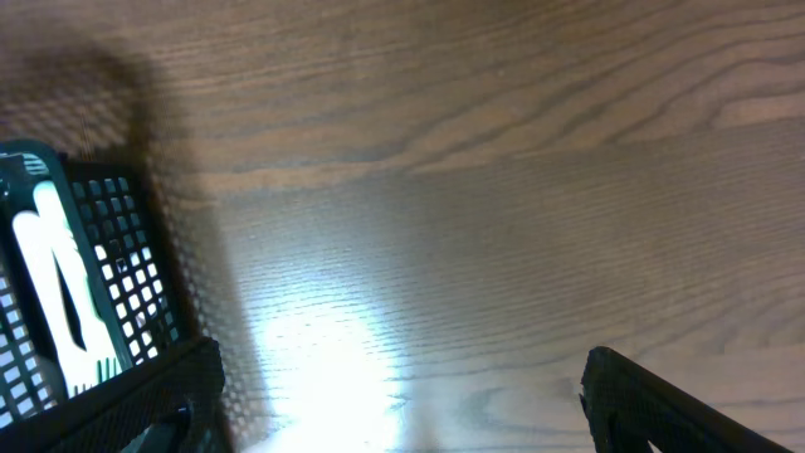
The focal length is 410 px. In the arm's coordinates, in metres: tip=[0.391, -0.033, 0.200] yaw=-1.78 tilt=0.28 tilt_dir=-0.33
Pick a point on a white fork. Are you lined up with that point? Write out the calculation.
White fork: at (77, 364)
Where the gripper would land: (390, 230)
Error right in the picture ≈ -0.238 m
Error up in the picture ≈ -0.102 m
Picture right, in the arm's axes = (cos(yaw), sin(yaw)) = (cos(-1.78), sin(-1.78)) = (-0.208, -0.978)
Picture up, in the arm's axes = (-sin(yaw), cos(yaw)) = (0.978, -0.208)
Move = error right * picture right + error up * picture up = -0.238 * (-0.208, -0.978) + (-0.102) * (0.978, -0.208) = (-0.050, 0.254) m
New position = tip + move = (0.391, -0.033) + (-0.050, 0.254) = (0.341, 0.221) m
Distance to move = sqrt((-0.050)^2 + 0.254^2) = 0.259 m
Lined up (within 0.02 m)? 0.259 >= 0.02, so no
